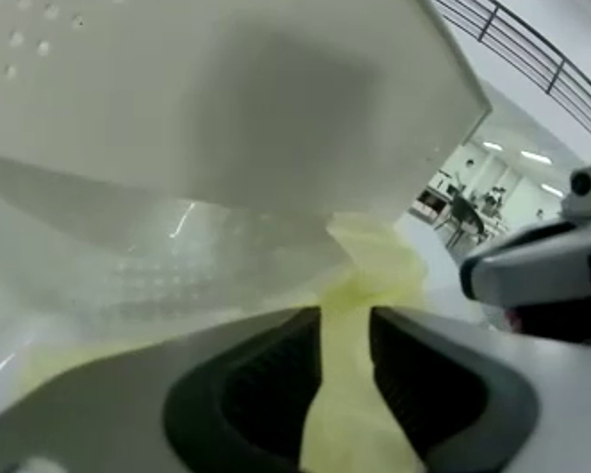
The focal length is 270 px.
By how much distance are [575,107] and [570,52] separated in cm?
103.0

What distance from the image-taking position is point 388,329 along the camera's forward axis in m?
0.092

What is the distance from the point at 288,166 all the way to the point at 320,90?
4.3 cm

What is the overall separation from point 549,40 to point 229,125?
5746 millimetres

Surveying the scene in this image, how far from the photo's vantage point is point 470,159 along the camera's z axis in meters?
4.415

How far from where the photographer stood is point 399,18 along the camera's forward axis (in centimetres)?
8.7

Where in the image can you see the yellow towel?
(366, 252)

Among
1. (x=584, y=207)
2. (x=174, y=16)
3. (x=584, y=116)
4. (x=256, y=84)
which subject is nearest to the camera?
(x=174, y=16)

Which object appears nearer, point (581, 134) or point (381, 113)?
point (381, 113)

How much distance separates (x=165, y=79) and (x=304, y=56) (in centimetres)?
5.4

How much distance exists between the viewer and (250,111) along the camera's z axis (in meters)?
0.104

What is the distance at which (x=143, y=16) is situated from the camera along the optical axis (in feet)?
0.208

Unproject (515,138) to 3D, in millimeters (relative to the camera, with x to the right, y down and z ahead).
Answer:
(4366, -1793, 4013)

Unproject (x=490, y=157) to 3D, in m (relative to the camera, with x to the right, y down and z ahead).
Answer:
(3.851, -1.427, 4.307)

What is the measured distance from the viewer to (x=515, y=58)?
2796mm

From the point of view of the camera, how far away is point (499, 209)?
419.1 cm

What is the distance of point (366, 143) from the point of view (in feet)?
0.469

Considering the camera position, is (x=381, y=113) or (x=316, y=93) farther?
(x=381, y=113)
